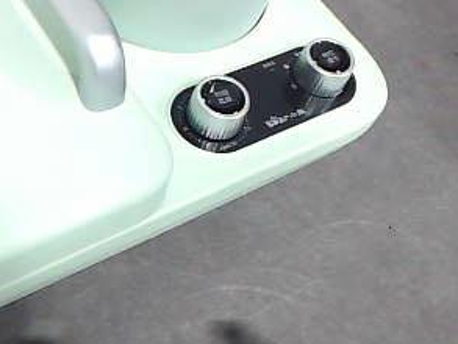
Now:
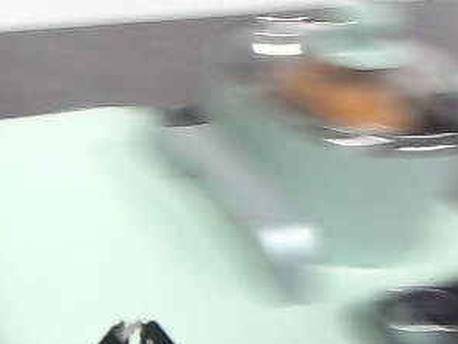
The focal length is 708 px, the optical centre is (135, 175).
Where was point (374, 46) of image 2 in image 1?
out of view
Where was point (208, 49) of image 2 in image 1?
out of view
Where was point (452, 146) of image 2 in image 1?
out of view
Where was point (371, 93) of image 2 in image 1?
out of view
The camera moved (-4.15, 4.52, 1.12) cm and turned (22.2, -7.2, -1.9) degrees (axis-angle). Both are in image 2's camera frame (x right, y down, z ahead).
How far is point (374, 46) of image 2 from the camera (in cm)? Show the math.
Same point in image 1: out of view, so can't triangulate
Depth by eye ~ 40.8 cm
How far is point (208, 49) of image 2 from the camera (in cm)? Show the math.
Same point in image 1: out of view, so can't triangulate
Depth by eye ~ 76.9 cm
